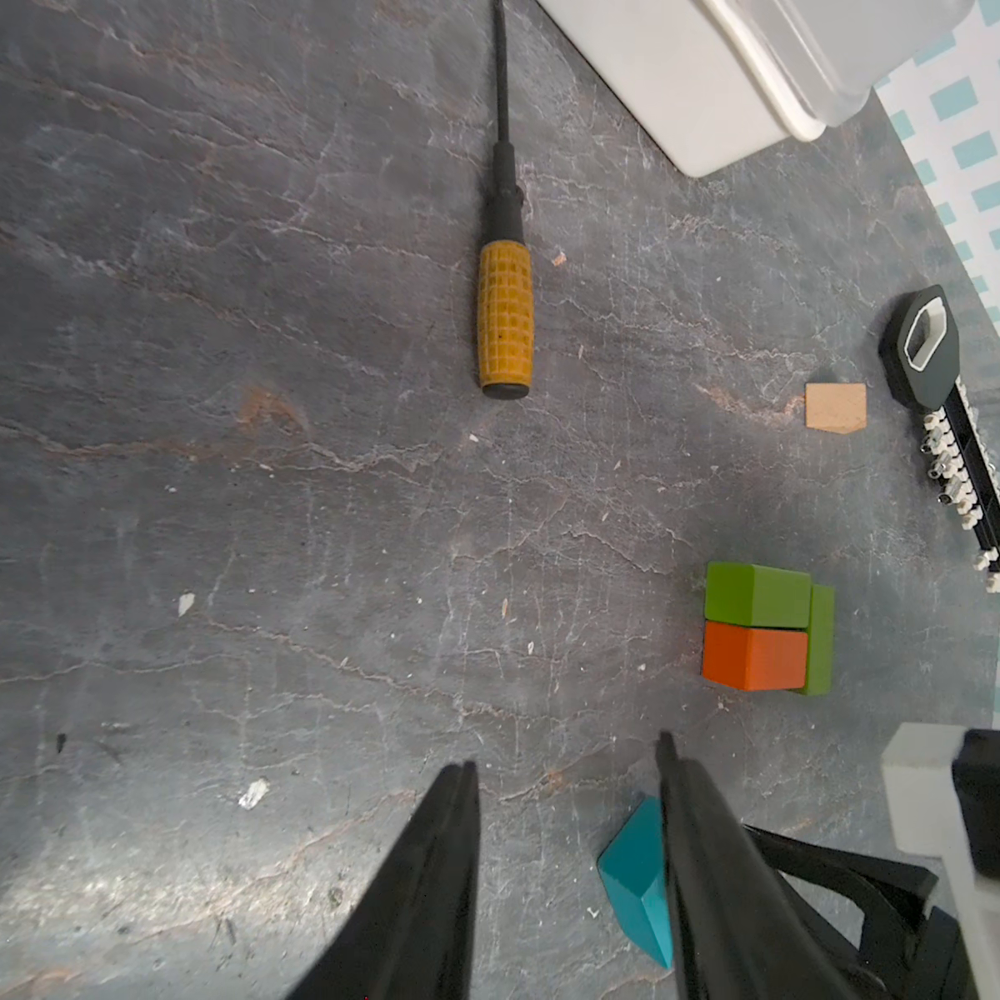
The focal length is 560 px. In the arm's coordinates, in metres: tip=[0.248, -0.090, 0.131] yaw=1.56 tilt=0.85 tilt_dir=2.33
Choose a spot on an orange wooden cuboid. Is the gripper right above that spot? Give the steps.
Orange wooden cuboid: pixel (755, 659)
Where the gripper would land: (334, 671)
Offset right in the picture ≈ 0.204 m
Offset up in the picture ≈ -0.019 m, ignoring height (the point only appears above the landing spot because of the viewpoint)
Picture right, in the arm's axes = (cos(yaw), sin(yaw)) = (cos(1.56), sin(1.56)) = (0.011, 1.000)
Picture up, in the arm's axes = (-sin(yaw), cos(yaw)) = (-1.000, 0.011)
Move = offset right · picture right + offset up · picture up = 0.204 · (0.011, 1.000) + (-0.019) · (-1.000, 0.011) = (0.021, 0.204) m
Goal = tip + move = (0.248, -0.090) + (0.021, 0.204) = (0.269, 0.114) m
Distance to move = √(0.021² + 0.204²) = 0.205 m
Lined up (within 0.02 m)? 0.205 ≥ 0.02, so no
